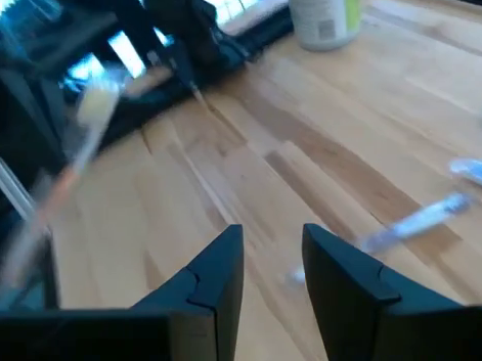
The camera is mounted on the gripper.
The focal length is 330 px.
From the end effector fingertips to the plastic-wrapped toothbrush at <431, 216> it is 10.9 inches.
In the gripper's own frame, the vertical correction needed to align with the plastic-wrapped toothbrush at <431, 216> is 3.7 inches down.
